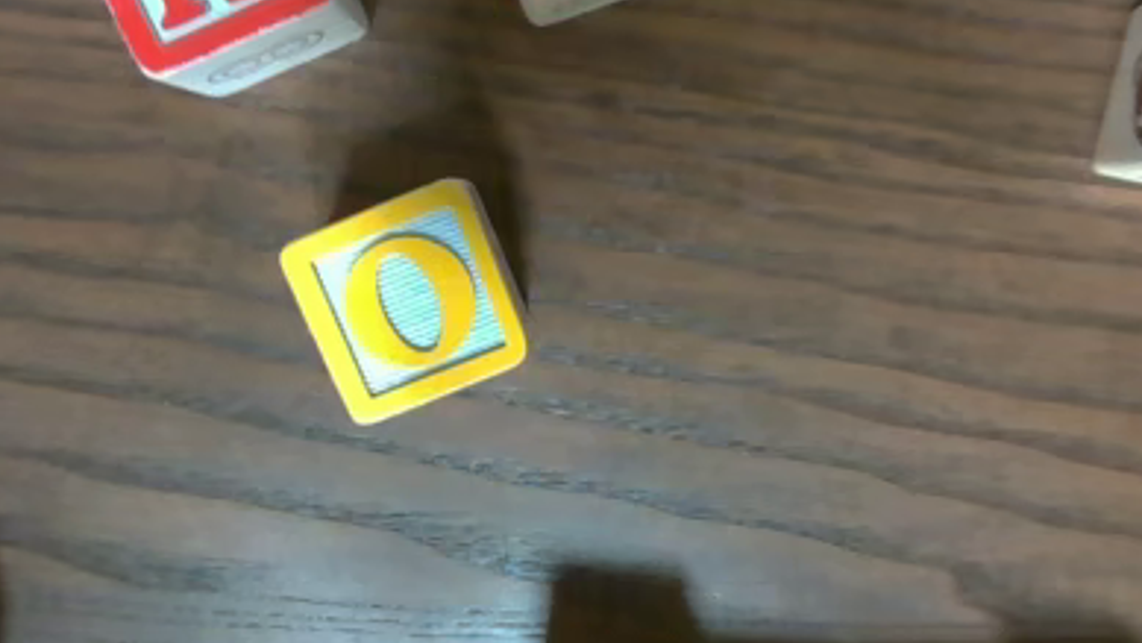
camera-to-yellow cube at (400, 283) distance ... 0.143 m
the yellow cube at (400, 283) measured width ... 0.030 m
